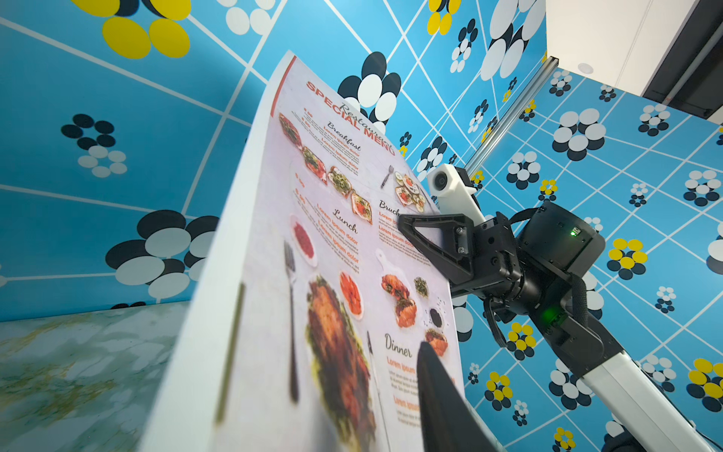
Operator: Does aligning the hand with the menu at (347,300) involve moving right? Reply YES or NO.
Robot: NO
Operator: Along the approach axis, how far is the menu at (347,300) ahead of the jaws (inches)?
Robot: 1.9
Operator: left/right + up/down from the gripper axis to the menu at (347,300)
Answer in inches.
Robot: 0.6 to the left, then 0.9 down
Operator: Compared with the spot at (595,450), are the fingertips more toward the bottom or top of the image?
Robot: top
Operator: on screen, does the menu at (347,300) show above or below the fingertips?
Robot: above
